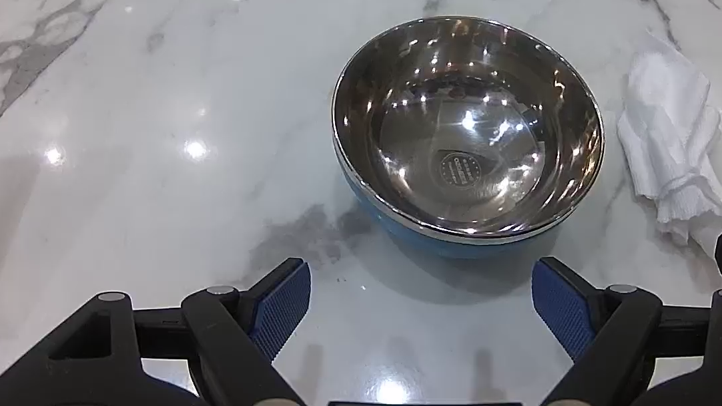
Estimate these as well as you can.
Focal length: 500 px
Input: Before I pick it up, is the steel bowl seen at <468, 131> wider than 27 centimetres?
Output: no
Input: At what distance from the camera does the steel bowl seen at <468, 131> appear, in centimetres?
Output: It's roughly 26.2 centimetres from the lens.
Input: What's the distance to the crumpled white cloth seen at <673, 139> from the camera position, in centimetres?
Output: It's about 28.5 centimetres away.
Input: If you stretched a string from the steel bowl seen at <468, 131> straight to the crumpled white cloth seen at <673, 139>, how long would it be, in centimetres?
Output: That's roughly 13.5 centimetres.
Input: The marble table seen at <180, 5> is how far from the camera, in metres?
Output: Somewhere near 0.349 metres.
